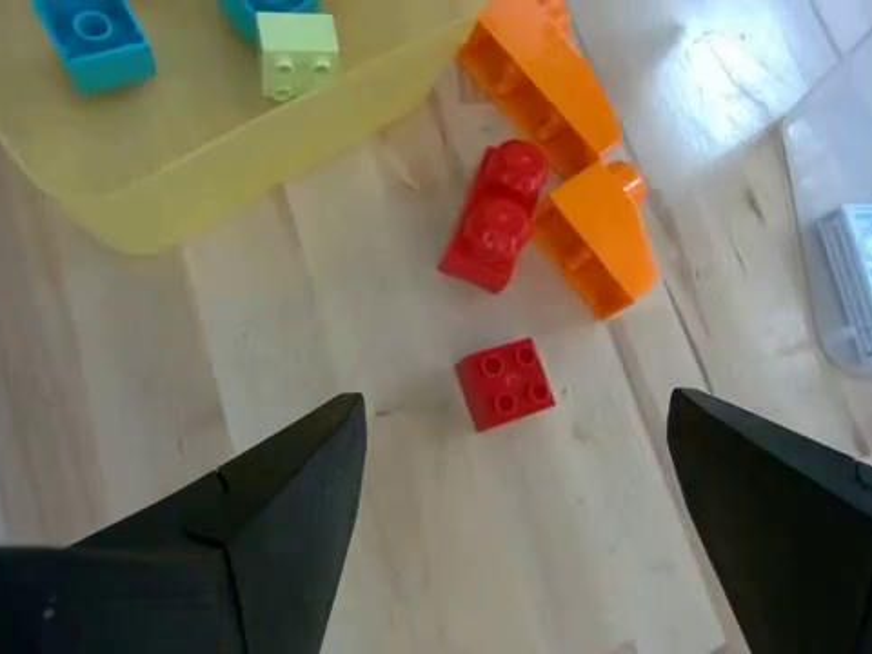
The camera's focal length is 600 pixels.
Q: By how much should the gripper move forward to bring its tips level with the small red square plastic brick at (504,382)?
[A] 59 mm [B] 126 mm
A: [B] 126 mm
Q: Does the extended centerline of the gripper come within 30 mm of the small red square plastic brick at (504,382)?
[A] Yes [B] No
A: [B] No
